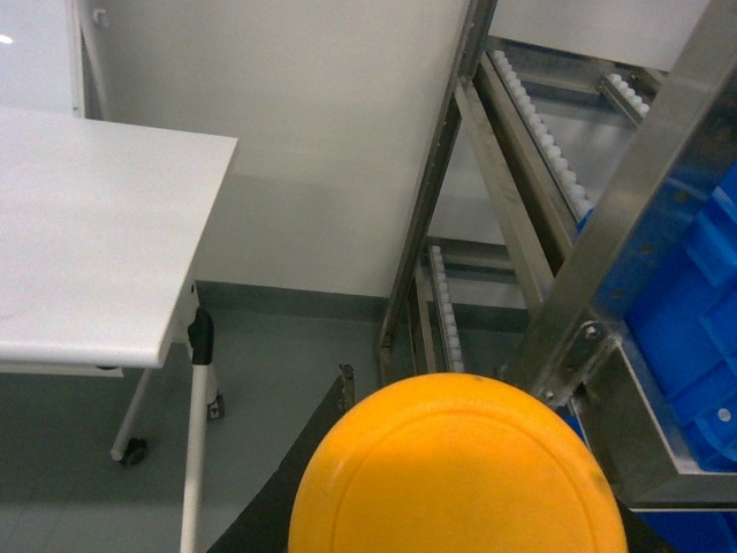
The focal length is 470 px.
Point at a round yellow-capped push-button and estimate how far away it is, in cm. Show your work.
Position in the image: (455, 467)
Endpoints: (309, 463), (597, 463)
Apparent size = 597 - 309 = 288 px
Actual size ~ 4.1 cm
Depth = focal length * actual size / apparent size = 470 * 4.1 / 288 = 6.7 cm
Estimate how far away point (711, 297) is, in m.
0.380
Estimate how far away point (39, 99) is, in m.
0.736
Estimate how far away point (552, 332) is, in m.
0.474
